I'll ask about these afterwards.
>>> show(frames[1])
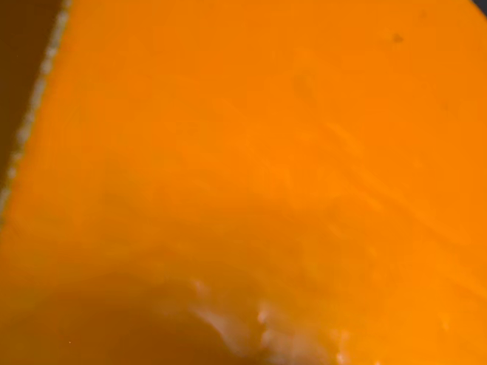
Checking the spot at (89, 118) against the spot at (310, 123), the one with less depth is the spot at (89, 118).
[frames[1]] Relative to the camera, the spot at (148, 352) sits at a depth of 7.1 centimetres.
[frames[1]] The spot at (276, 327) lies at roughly 8.9 centimetres from the camera.
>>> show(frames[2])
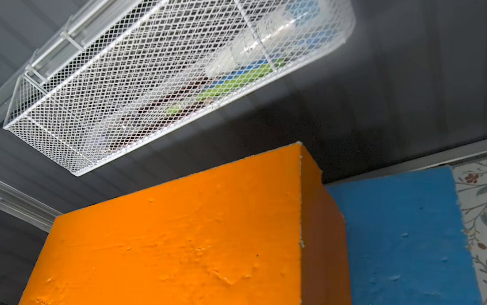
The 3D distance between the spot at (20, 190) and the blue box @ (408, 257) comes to 82.2 centimetres.
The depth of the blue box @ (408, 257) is 24.4 centimetres.
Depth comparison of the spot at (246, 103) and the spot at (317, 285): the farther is the spot at (246, 103).
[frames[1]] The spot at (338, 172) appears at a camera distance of 10.0 centimetres.
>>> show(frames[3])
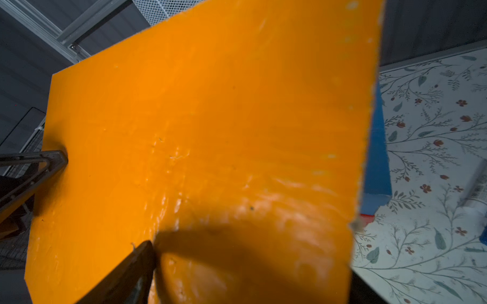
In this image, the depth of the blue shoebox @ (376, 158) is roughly 24.0 centimetres.
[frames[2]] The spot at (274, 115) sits 49.8 centimetres from the camera.
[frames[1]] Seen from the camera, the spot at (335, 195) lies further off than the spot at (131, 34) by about 3.3 centimetres.
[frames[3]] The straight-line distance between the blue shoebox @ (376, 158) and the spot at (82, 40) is 86.0 centimetres.
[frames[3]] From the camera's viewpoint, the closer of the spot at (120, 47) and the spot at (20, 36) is the spot at (120, 47).
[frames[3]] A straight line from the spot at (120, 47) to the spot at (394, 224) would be 52.6 centimetres long.
